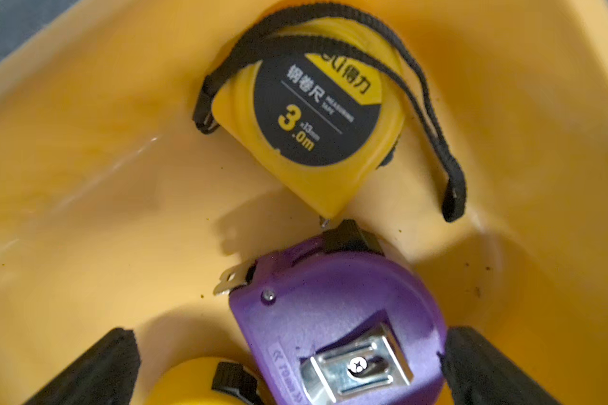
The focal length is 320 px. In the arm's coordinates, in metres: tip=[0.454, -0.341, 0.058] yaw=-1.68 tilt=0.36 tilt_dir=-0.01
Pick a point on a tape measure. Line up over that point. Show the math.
Tape measure: pixel (304, 91)
Going straight down, the gripper lands at: (284, 332)
Offset right in the picture ≈ 0.006 m
Offset up in the picture ≈ 0.071 m
Picture right, in the arm's axes = (cos(yaw), sin(yaw)) = (cos(-1.68), sin(-1.68)) = (-0.109, -0.994)
Picture up, in the arm's axes = (-sin(yaw), cos(yaw)) = (0.994, -0.109)
Move = offset right · picture right + offset up · picture up = 0.006 · (-0.109, -0.994) + 0.071 · (0.994, -0.109) = (0.070, -0.014) m
Goal = tip + move = (0.454, -0.341) + (0.070, -0.014) = (0.524, -0.355) m
Length of the move = √(0.070² + (-0.014)²) = 0.071 m
Lined up before moving (within 0.02 m)? 0.071 ≥ 0.02, so no
